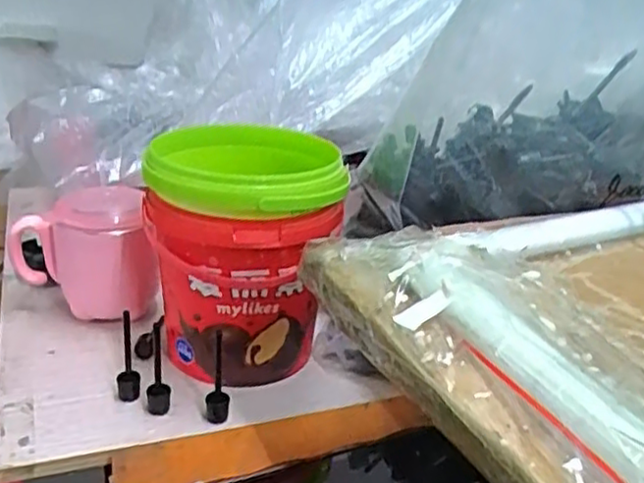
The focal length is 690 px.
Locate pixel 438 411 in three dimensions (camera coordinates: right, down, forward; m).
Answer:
(0.044, 0.065, 0.261)

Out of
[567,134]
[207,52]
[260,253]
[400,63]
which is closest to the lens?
[260,253]

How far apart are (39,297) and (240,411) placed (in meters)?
0.22

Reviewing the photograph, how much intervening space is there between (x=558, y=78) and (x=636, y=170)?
0.525 ft

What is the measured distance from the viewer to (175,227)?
0.43 m

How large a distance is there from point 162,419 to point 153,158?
0.544ft

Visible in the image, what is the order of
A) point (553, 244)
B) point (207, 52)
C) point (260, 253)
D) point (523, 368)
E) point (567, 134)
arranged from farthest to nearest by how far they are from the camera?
point (207, 52) → point (567, 134) → point (260, 253) → point (553, 244) → point (523, 368)

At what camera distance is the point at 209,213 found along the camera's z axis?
413 mm

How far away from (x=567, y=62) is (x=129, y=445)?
454mm

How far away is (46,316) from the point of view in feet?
1.76

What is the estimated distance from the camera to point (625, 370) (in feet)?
0.86

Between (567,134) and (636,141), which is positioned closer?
(636,141)

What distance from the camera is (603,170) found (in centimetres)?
44.1

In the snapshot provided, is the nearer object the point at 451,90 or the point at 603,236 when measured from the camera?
the point at 603,236

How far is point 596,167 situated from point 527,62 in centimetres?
14.4

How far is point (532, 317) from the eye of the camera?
282mm

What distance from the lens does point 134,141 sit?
59.6cm

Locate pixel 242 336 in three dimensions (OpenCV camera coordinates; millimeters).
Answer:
(-52, 63, 456)

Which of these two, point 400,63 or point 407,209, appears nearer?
point 407,209

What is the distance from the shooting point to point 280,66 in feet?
1.78

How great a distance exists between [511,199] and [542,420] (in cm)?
24.3

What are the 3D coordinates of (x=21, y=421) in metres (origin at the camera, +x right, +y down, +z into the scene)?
(-0.186, 0.111, 0.426)

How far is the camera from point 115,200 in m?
0.52
